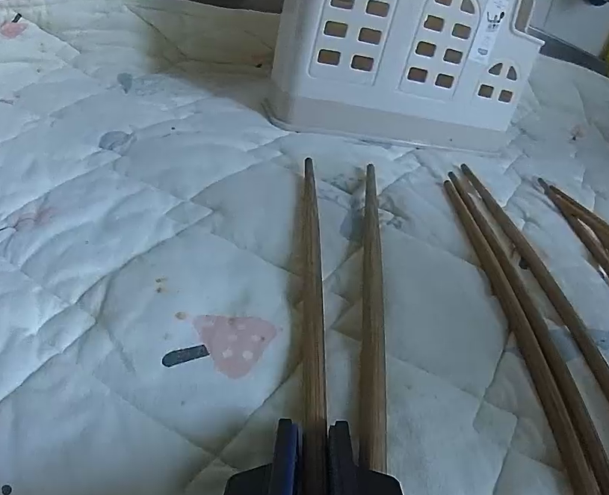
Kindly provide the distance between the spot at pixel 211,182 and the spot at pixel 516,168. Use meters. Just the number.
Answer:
0.246
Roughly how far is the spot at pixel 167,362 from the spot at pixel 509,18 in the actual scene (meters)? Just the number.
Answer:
0.308
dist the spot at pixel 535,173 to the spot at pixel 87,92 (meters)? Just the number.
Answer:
0.358
